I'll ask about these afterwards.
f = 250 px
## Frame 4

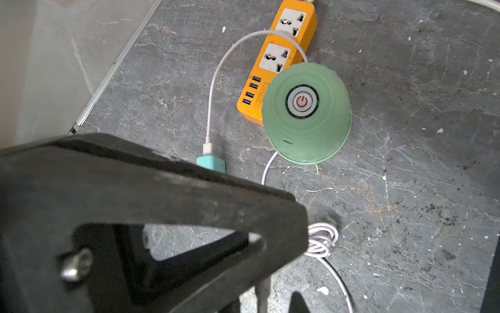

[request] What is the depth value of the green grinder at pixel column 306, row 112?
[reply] about 0.216 meters
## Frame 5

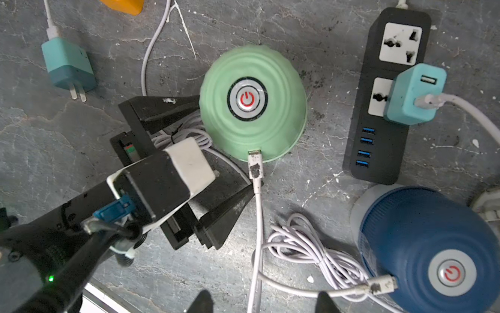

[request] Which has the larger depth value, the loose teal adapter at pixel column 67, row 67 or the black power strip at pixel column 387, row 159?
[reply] the loose teal adapter
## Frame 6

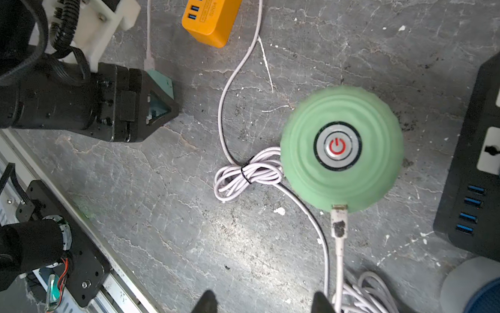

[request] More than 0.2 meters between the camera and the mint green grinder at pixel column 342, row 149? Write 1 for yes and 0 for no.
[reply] 0
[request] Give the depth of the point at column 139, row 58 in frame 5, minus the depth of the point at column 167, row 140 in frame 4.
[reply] -0.093 meters
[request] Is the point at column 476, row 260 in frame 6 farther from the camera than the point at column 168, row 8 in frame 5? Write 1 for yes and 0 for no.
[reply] 0
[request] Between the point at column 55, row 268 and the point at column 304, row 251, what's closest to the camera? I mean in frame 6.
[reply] the point at column 304, row 251
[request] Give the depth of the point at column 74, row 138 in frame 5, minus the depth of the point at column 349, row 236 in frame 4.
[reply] 0.044 meters
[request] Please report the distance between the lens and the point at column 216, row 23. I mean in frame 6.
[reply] about 0.291 meters
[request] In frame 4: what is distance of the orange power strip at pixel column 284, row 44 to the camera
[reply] about 0.328 meters
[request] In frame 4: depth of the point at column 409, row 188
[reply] about 0.272 meters
